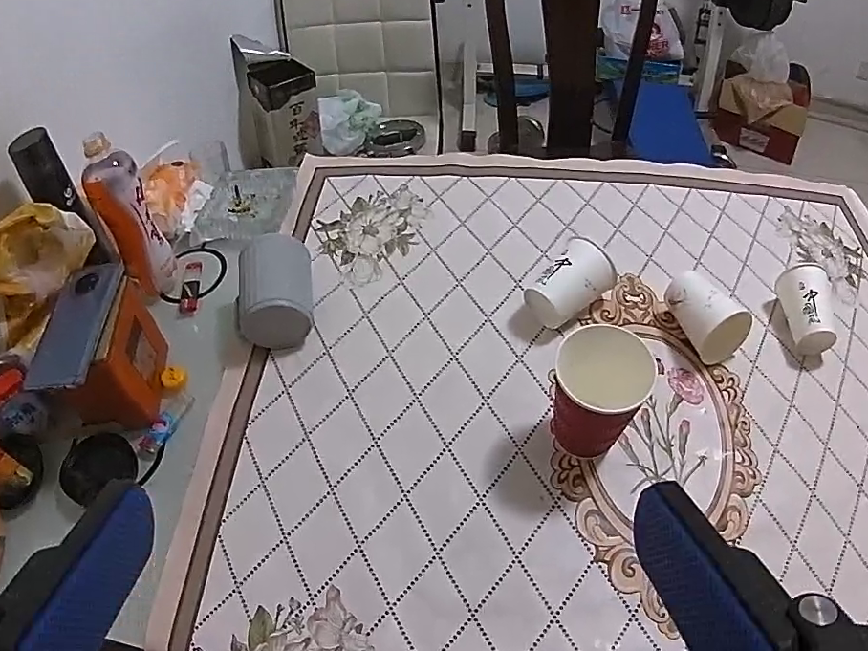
Prompt: If the goal is to get the red paper cup farther from the photo's vertical midline, should I tap its right or left side?
Response: left

Prompt: Does nudging the grey cylinder at pixel 276,292 toward the left edge of the picture mean closing in on the red paper cup sideways?
Response: no

Prompt: For a person standing where the camera is and facing the same way, which hand, left or right, is nearer to the grey cylinder at pixel 276,292?
Response: left

Prompt: Suppose the image is rotated 180 degrees. Which of the red paper cup or the grey cylinder at pixel 276,292 would end up nearer the top edge?
Response: the red paper cup

